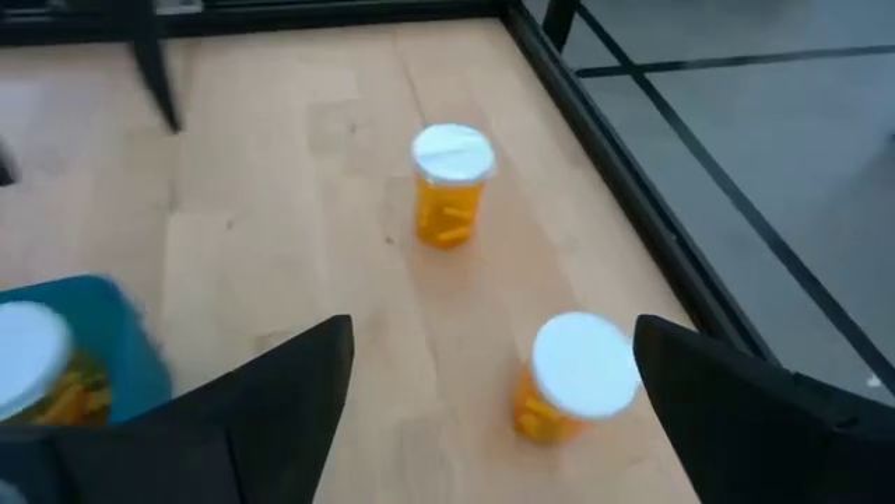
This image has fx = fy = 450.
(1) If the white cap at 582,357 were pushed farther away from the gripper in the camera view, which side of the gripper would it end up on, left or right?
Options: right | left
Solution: right
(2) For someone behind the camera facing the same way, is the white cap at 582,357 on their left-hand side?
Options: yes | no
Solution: no
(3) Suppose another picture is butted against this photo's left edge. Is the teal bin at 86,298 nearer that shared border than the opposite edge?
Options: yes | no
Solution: yes
